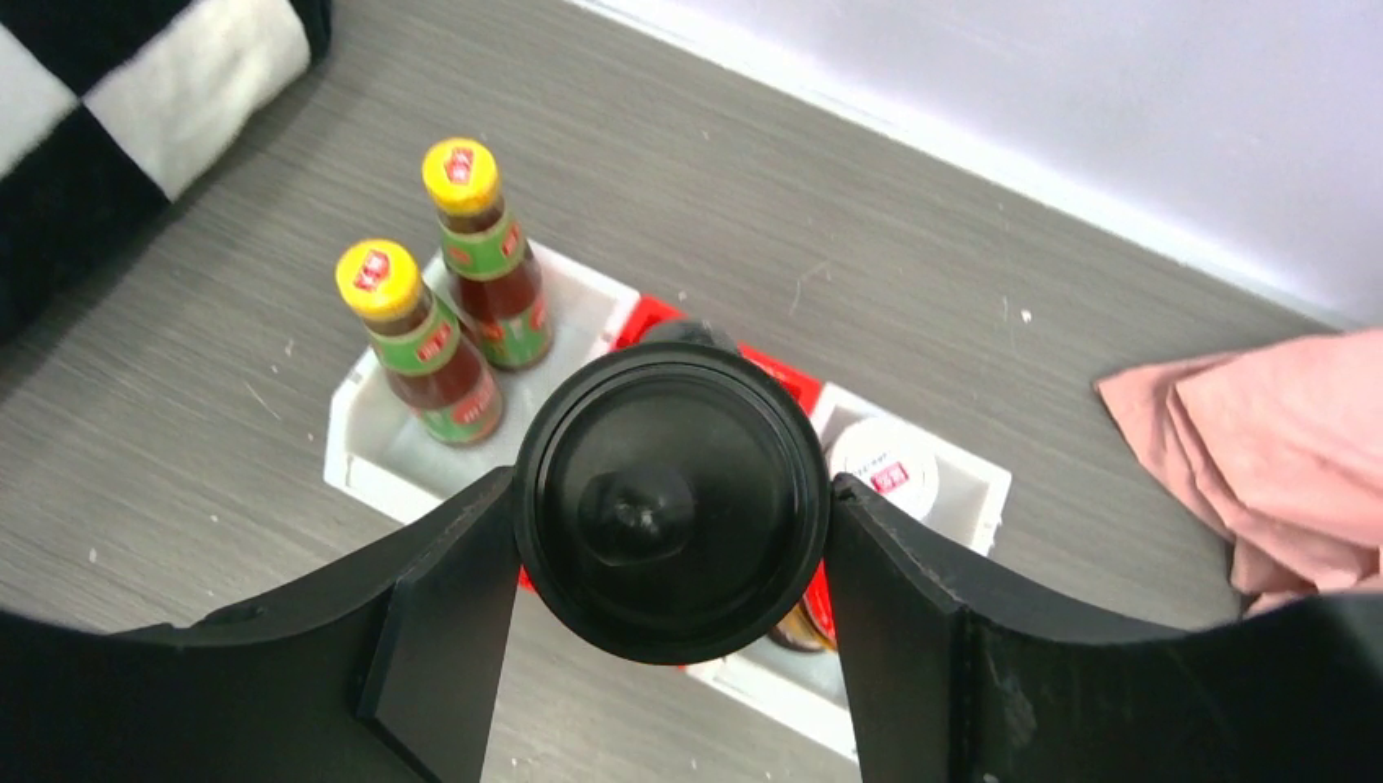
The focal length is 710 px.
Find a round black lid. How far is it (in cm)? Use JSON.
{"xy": [669, 477], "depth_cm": 12.1}
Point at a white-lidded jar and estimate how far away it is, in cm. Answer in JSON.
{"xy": [881, 452], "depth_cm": 38.3}
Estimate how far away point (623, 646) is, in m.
0.132
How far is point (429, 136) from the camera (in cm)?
54.0
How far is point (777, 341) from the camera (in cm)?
50.8
